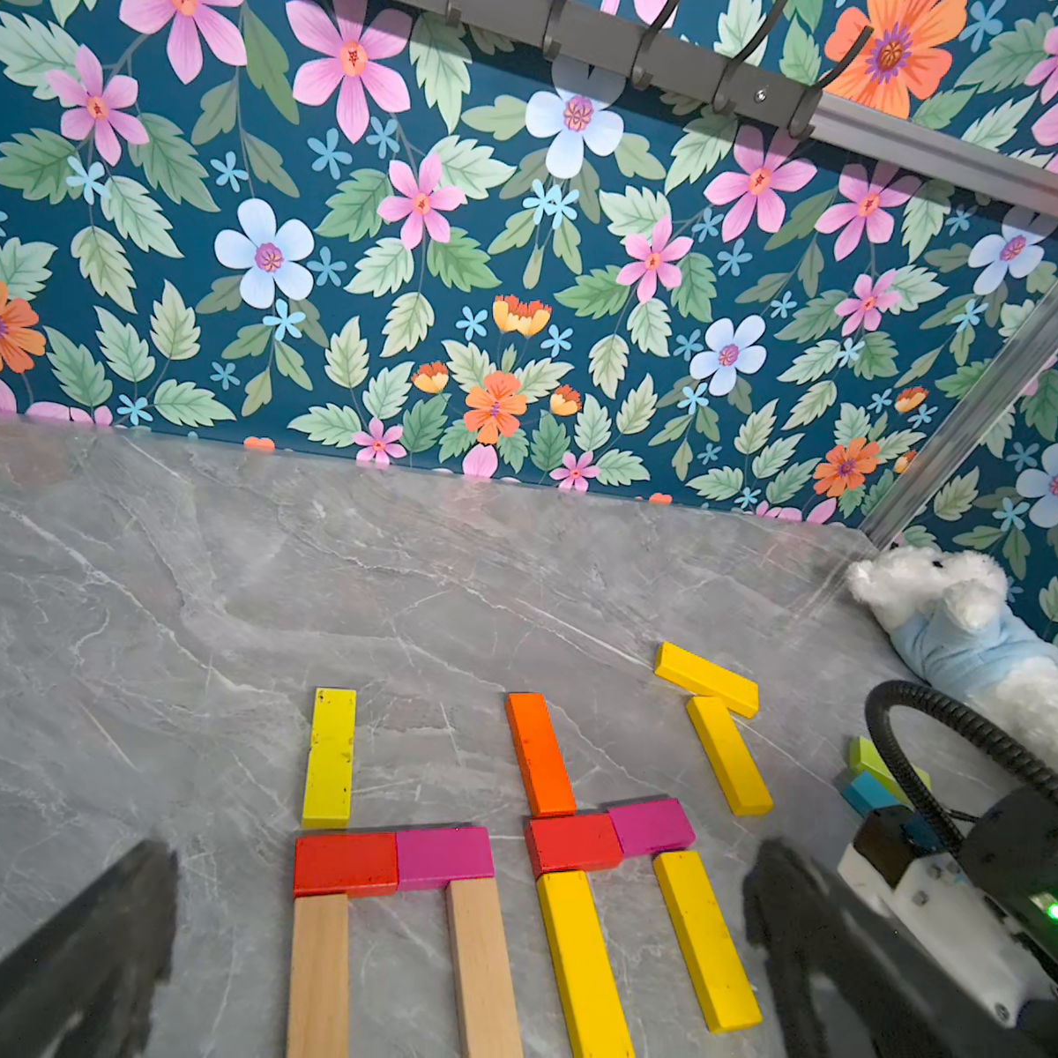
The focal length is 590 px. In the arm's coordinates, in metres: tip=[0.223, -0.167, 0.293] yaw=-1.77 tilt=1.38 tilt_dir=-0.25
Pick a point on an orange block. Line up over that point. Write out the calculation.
Orange block: at (547, 787)
Spot straight below the gripper: below the picture
Error right in the picture ≈ 0.124 m
Error up in the picture ≈ 0.182 m
Picture right, in the arm's axes = (cos(yaw), sin(yaw)) = (cos(-1.77), sin(-1.77)) = (-0.198, -0.980)
Picture up, in the arm's axes = (-sin(yaw), cos(yaw)) = (0.980, -0.198)
Move = error right × picture right + error up × picture up = 0.124 × (-0.198, -0.980) + 0.182 × (0.980, -0.198) = (0.154, -0.158) m
Target = tip + move = (0.223, -0.167) + (0.154, -0.158) = (0.377, -0.325) m
Length of the move = √(0.154² + (-0.158)²) = 0.221 m
Already lined up (within 0.02 m)? 0.221 ≥ 0.02, so no
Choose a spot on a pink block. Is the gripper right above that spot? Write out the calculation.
Pink block: at (443, 857)
Spot straight below the gripper: below the picture
Error right in the picture ≈ 0.051 m
Error up in the picture ≈ 0.130 m
Picture right, in the arm's axes = (cos(yaw), sin(yaw)) = (cos(-1.77), sin(-1.77)) = (-0.198, -0.980)
Picture up, in the arm's axes = (-sin(yaw), cos(yaw)) = (0.980, -0.198)
Move = error right × picture right + error up × picture up = 0.051 × (-0.198, -0.980) + 0.130 × (0.980, -0.198) = (0.117, -0.076) m
Target = tip + move = (0.223, -0.167) + (0.117, -0.076) = (0.340, -0.243) m
Length of the move = √(0.117² + (-0.076)²) = 0.140 m
Lined up (within 0.02 m)? 0.140 ≥ 0.02, so no
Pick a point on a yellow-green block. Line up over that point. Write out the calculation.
Yellow-green block: at (701, 931)
Spot straight below the gripper: below the picture
Error right in the picture ≈ 0.220 m
Error up in the picture ≈ 0.106 m
Picture right, in the arm's axes = (cos(yaw), sin(yaw)) = (cos(-1.77), sin(-1.77)) = (-0.198, -0.980)
Picture up, in the arm's axes = (-sin(yaw), cos(yaw)) = (0.980, -0.198)
Move = error right × picture right + error up × picture up = 0.220 × (-0.198, -0.980) + 0.106 × (0.980, -0.198) = (0.060, -0.237) m
Target = tip + move = (0.223, -0.167) + (0.060, -0.237) = (0.283, -0.404) m
Length of the move = √(0.060² + (-0.237)²) = 0.244 m
Already lined up (within 0.02 m)? 0.244 ≥ 0.02, so no
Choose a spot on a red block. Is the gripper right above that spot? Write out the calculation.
Red block: at (348, 865)
Spot straight below the gripper: below the picture
Error right in the picture ≈ -0.006 m
Error up in the picture ≈ 0.118 m
Picture right, in the arm's axes = (cos(yaw), sin(yaw)) = (cos(-1.77), sin(-1.77)) = (-0.198, -0.980)
Picture up, in the arm's axes = (-sin(yaw), cos(yaw)) = (0.980, -0.198)
Move = error right × picture right + error up × picture up = -0.006 × (-0.198, -0.980) + 0.118 × (0.980, -0.198) = (0.117, -0.017) m
Target = tip + move = (0.223, -0.167) + (0.117, -0.017) = (0.340, -0.184) m
Length of the move = √(0.117² + (-0.017)²) = 0.118 m
Lined up (within 0.02 m)? 0.118 ≥ 0.02, so no
